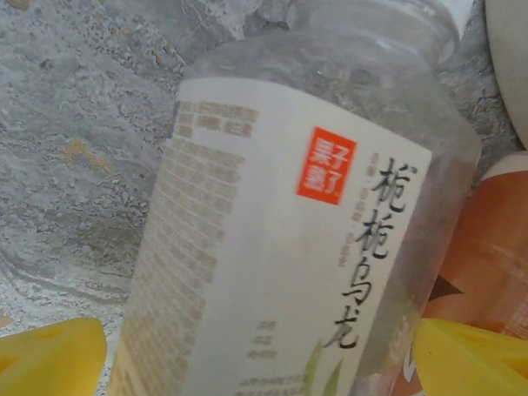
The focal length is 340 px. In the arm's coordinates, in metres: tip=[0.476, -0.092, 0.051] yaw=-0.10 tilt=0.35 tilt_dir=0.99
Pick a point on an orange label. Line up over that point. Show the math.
Orange label: at (324, 183)
Spot straight below the gripper: (258, 337)
Error right in the image ≈ 0.009 m
Error up in the image ≈ 0.043 m
Image right, in the arm's axes = (cos(yaw), sin(yaw)) = (cos(-0.10), sin(-0.10)) = (0.995, -0.100)
Image up, in the arm's axes = (-sin(yaw), cos(yaw)) = (0.100, 0.995)
Move = error right × image right + error up × image up = 0.009 × (0.995, -0.100) + 0.043 × (0.100, 0.995) = (0.013, 0.042) m
New position = tip + move = (0.476, -0.092) + (0.013, 0.042) = (0.489, -0.050) m
Distance to move = √(0.013² + 0.042²) = 0.044 m
Lined up before the move (within 0.02 m)? 0.044 ≥ 0.02, so no
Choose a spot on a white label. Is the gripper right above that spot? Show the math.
White label: at (285, 198)
Spot straight below the gripper: (258, 337)
Error right in the image ≈ 0.001 m
Error up in the image ≈ 0.040 m
Image right, in the arm's axes = (cos(yaw), sin(yaw)) = (cos(-0.10), sin(-0.10)) = (0.995, -0.100)
Image up, in the arm's axes = (-sin(yaw), cos(yaw)) = (0.100, 0.995)
Move = error right × image right + error up × image up = 0.001 × (0.995, -0.100) + 0.040 × (0.100, 0.995) = (0.005, 0.040) m
New position = tip + move = (0.476, -0.092) + (0.005, 0.040) = (0.481, -0.052) m
Distance to move = √(0.005² + 0.040²) = 0.040 m
Lined up (within 0.02 m)? 0.040 ≥ 0.02, so no
